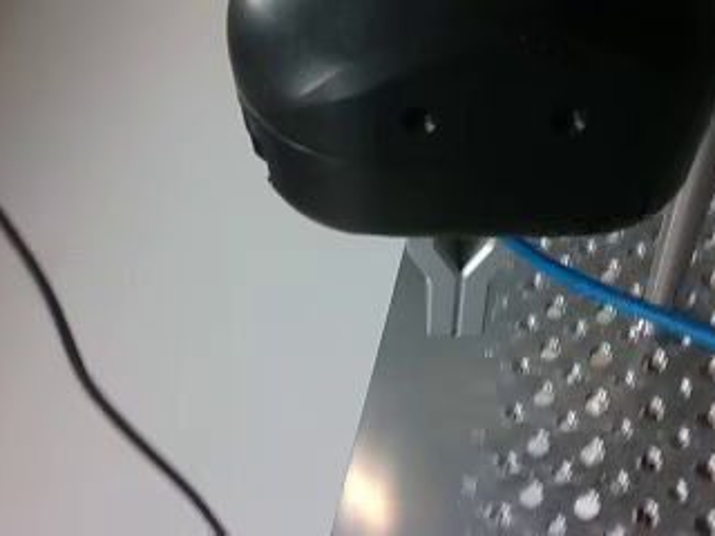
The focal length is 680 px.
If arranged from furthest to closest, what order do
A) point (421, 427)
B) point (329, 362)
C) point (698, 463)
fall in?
point (329, 362) > point (421, 427) > point (698, 463)

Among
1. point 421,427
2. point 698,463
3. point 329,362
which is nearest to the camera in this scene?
point 698,463

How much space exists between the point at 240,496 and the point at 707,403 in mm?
194

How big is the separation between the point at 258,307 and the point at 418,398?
105 mm

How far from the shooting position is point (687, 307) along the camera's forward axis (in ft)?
0.876

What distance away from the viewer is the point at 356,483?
267 mm

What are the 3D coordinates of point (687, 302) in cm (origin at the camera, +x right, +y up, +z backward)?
(13.4, -1.4, -26.8)

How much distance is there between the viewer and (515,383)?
27.1 centimetres

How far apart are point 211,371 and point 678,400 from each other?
8.34 inches

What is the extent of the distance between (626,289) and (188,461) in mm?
210

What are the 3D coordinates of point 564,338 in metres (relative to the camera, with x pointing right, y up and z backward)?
(0.085, -0.029, -0.274)

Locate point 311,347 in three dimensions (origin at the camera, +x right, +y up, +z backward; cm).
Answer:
(-2.1, -3.7, -31.8)

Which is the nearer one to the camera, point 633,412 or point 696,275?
point 633,412

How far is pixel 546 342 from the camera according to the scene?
0.275 metres

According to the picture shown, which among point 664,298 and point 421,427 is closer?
point 664,298

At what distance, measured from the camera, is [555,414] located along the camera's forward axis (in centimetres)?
26.0

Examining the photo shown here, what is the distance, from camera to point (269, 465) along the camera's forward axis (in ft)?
0.968

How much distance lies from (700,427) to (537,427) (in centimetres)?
5.9

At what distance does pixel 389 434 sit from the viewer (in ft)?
0.899

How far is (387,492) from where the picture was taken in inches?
10.32

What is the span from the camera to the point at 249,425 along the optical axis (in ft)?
1.016

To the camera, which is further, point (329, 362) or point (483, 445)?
point (329, 362)

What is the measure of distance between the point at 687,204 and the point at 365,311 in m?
0.161
